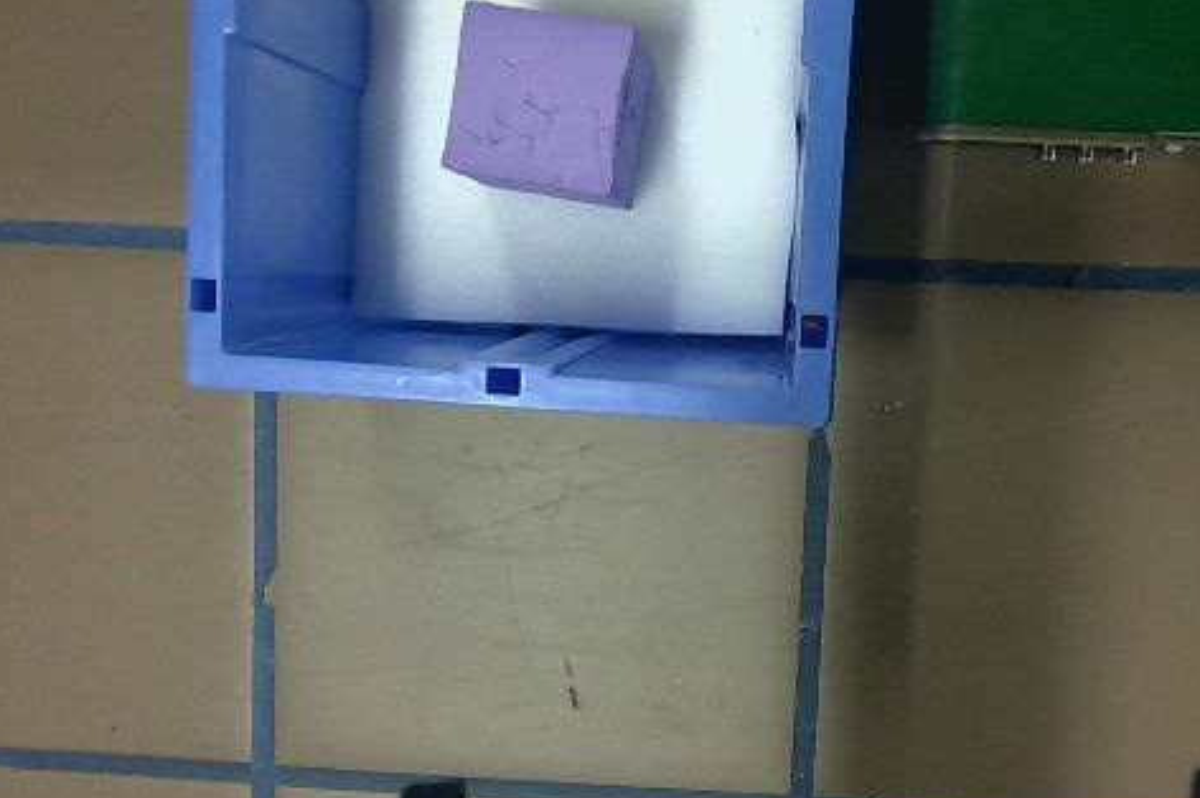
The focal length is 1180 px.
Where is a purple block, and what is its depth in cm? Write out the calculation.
Pixel: (550, 102)
Edge pixels: (457, 90), (643, 118)
Apparent span = √((643 − 457)² + (118 − 90)²) = 188 px
Real span ≈ 7.1 cm
Distance from the camera = focal length × real span / apparent span = 1180 × 7.1 / 188 = 44.6 cm
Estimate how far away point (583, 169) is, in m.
0.435
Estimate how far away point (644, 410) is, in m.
0.396
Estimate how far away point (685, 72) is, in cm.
47.4
